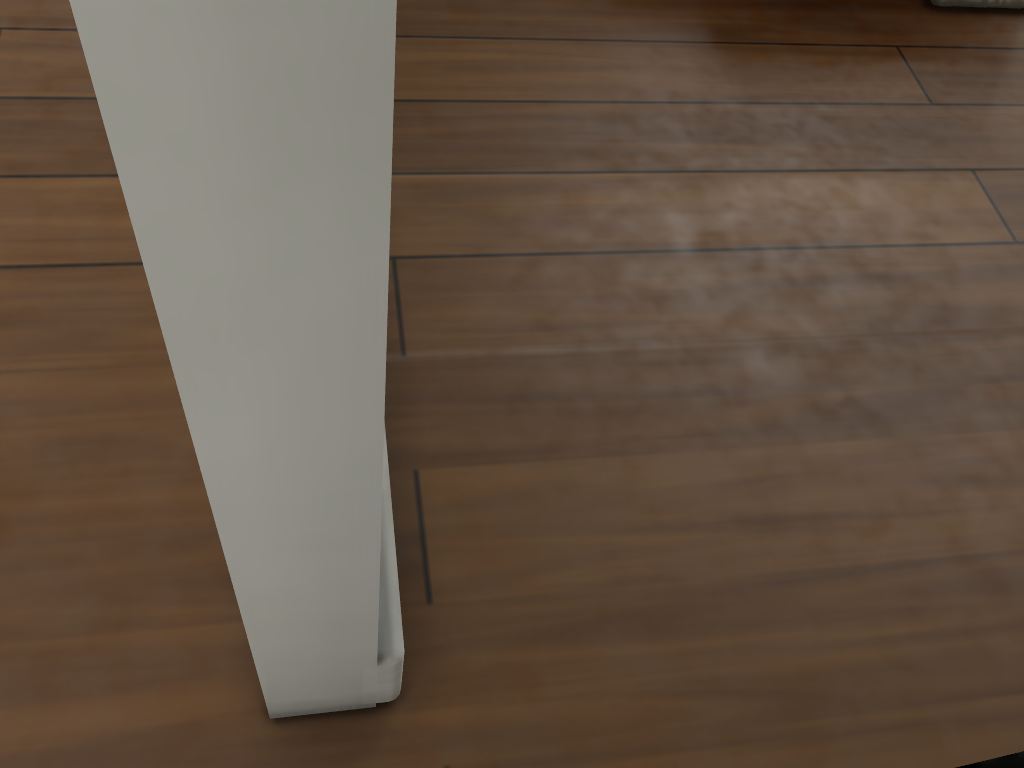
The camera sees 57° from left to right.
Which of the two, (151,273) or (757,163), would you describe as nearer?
(151,273)

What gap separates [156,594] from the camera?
765 millimetres

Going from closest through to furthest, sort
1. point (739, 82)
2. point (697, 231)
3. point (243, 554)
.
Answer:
1. point (243, 554)
2. point (697, 231)
3. point (739, 82)

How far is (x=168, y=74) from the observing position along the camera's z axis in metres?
0.253

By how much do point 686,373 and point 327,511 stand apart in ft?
1.884

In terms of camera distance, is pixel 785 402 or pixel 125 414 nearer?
pixel 125 414

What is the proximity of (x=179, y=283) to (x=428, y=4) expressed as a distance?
1.078 m

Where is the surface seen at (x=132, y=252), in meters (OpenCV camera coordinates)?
(-0.389, -0.135, 0.967)

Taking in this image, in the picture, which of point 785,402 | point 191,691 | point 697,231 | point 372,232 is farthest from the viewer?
point 697,231

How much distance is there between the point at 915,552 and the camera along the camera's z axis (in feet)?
2.878

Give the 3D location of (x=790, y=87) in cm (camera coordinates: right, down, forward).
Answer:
(37.6, -40.1, 127.6)

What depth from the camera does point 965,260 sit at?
1.119 metres

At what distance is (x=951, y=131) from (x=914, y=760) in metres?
0.856

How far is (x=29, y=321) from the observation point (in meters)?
0.902

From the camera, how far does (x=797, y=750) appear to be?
757 mm

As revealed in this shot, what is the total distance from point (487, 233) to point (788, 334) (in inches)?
13.59

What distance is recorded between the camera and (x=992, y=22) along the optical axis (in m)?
1.439

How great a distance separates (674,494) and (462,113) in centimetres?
55.9

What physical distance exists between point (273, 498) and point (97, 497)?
0.436m

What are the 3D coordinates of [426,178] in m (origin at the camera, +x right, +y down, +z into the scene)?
(-0.098, -0.236, 1.085)

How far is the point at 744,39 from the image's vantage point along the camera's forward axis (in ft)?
4.360

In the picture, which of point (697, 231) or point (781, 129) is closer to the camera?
point (697, 231)

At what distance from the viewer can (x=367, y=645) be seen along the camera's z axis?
623 mm
